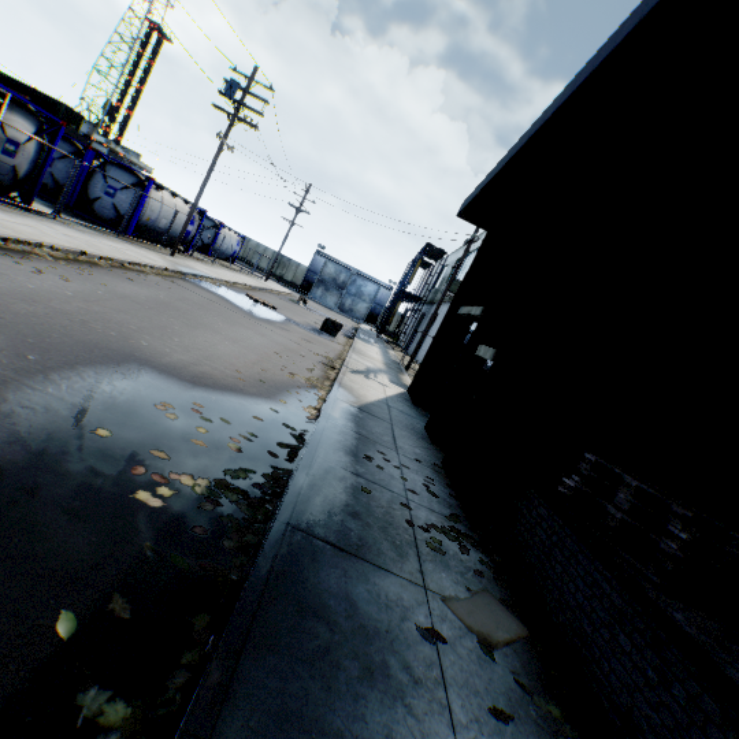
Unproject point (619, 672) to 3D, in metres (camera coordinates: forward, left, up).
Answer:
(3.24, -1.80, -2.17)

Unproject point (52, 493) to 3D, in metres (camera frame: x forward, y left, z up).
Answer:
(3.25, 2.28, -0.88)

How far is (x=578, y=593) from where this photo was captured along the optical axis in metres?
3.95

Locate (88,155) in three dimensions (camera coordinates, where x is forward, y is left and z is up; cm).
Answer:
(1983, 1286, 986)

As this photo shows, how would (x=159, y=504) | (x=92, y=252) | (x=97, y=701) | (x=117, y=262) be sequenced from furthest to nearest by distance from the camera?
1. (x=117, y=262)
2. (x=92, y=252)
3. (x=159, y=504)
4. (x=97, y=701)

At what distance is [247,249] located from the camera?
191 ft

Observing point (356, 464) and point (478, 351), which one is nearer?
point (356, 464)

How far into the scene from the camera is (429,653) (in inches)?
126

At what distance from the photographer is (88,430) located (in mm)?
4222

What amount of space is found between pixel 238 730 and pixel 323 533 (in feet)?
6.45

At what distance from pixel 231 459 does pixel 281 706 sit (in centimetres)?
301

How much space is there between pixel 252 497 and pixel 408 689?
229cm

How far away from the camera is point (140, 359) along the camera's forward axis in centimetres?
666

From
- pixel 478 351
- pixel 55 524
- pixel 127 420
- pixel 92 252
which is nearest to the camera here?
pixel 55 524

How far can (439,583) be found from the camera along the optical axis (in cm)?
418

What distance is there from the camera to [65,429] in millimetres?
4070

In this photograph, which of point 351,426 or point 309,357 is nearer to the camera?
point 351,426

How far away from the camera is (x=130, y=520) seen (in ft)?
11.0

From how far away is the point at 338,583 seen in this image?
3.47m

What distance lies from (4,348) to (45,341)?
70cm

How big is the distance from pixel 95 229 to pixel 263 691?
19805mm

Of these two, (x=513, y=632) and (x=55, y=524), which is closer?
(x=55, y=524)

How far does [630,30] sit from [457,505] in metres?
5.95
